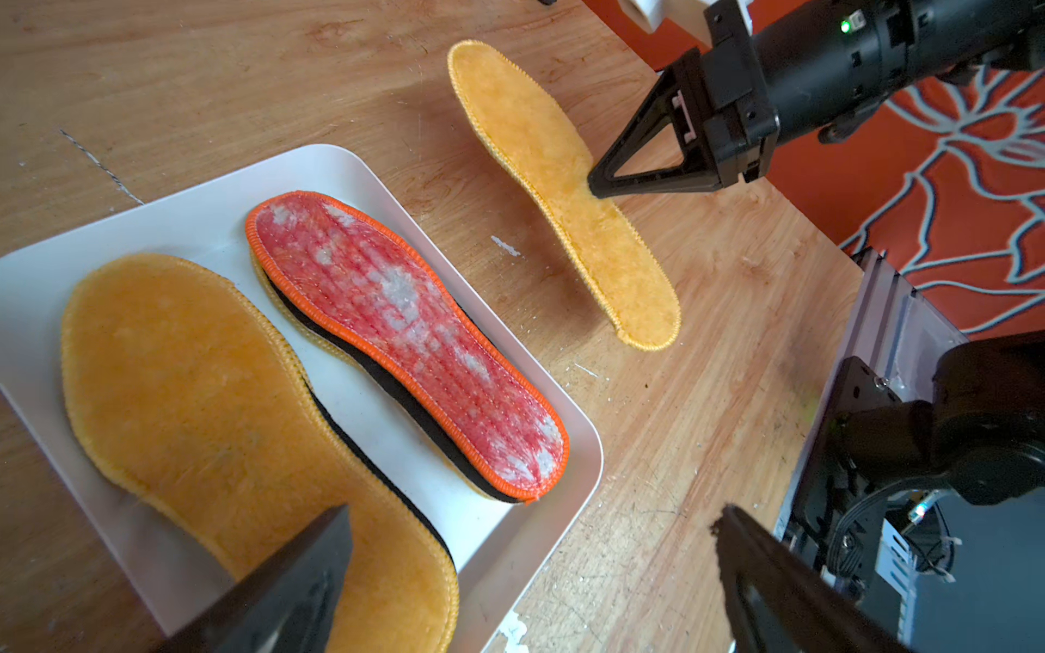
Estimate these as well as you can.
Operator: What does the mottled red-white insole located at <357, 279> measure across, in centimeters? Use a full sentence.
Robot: In reality, the mottled red-white insole located at <357, 279> is 5.6cm wide.
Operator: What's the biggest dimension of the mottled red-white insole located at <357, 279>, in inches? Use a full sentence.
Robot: Tip to tip, the mottled red-white insole located at <357, 279> measures about 9.3in.
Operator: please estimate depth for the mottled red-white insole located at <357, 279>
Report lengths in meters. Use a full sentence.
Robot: The range from the camera to the mottled red-white insole located at <357, 279> is 0.223m.
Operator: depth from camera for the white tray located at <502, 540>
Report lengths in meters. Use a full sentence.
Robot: Looking through the camera, the white tray located at <502, 540> is about 0.214m away.
